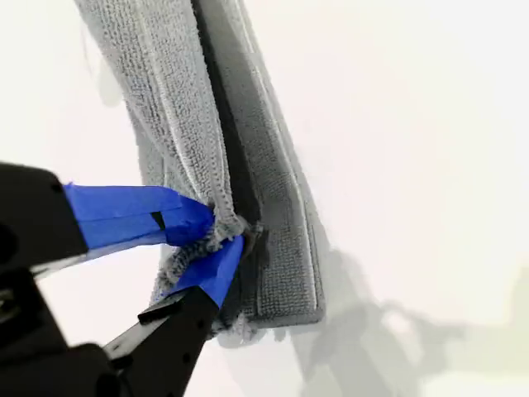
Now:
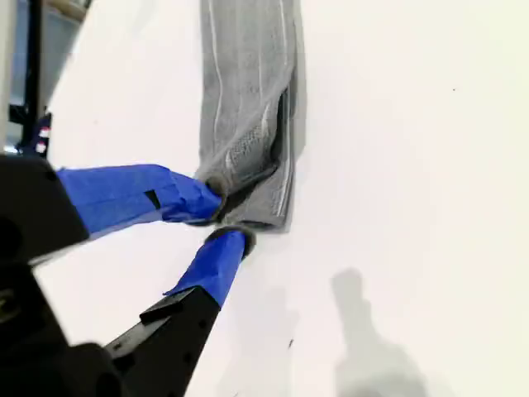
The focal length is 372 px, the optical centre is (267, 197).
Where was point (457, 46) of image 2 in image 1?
out of view
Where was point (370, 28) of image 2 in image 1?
out of view
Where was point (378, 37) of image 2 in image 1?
out of view
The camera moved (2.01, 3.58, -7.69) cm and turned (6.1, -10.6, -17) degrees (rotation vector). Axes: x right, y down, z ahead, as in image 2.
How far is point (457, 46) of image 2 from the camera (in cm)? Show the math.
Match in image 1: out of view, so can't triangulate
Estimated depth ≈ 17.5 cm
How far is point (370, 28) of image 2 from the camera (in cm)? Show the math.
Match in image 1: out of view, so can't triangulate
Estimated depth ≈ 20.7 cm
